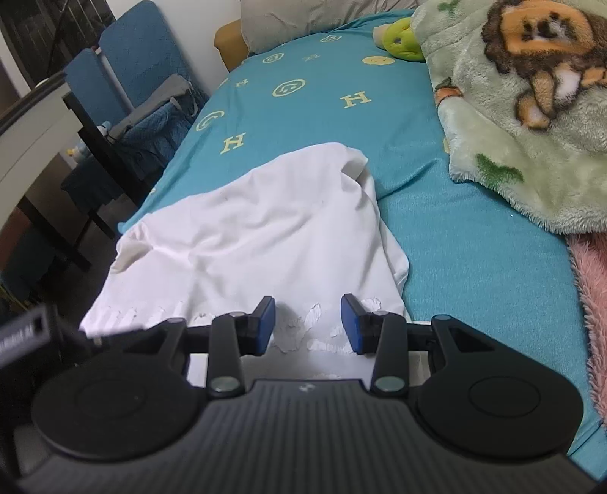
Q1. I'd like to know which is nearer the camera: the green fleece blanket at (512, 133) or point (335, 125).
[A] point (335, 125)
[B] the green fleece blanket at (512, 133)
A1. [B] the green fleece blanket at (512, 133)

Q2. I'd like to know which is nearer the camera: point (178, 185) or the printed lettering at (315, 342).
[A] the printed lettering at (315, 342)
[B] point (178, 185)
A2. [A] the printed lettering at (315, 342)

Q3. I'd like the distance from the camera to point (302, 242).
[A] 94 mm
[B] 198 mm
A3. [B] 198 mm

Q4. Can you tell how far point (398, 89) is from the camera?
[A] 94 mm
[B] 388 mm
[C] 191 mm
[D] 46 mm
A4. [B] 388 mm

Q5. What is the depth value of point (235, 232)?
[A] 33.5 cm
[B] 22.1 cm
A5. [B] 22.1 cm

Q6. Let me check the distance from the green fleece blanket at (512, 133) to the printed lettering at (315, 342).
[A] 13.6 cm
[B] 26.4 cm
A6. [B] 26.4 cm

